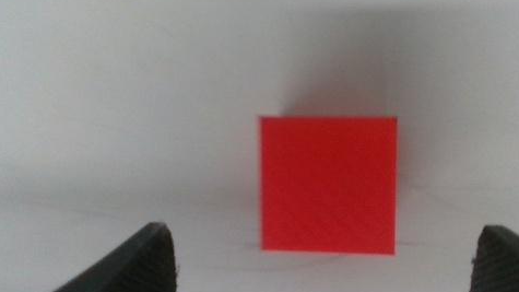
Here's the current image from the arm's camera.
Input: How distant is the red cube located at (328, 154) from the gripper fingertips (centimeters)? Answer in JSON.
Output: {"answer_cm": 5.7}
